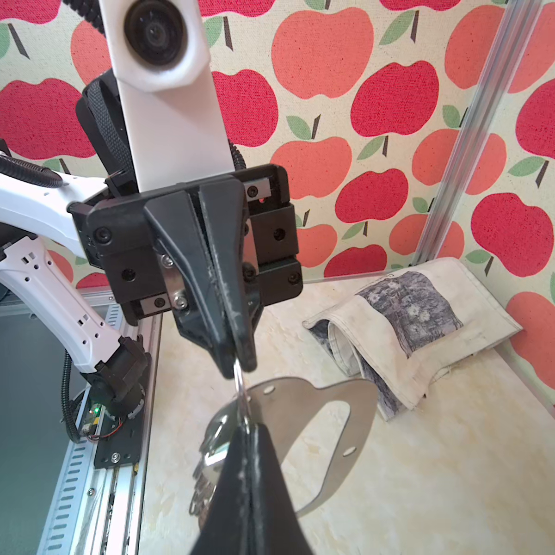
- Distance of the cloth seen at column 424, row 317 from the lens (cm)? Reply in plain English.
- The depth of the cloth seen at column 424, row 317 is 62.6 centimetres.
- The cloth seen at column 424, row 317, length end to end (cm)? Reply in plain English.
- The true length of the cloth seen at column 424, row 317, not its pixel size, is 34.8 centimetres.
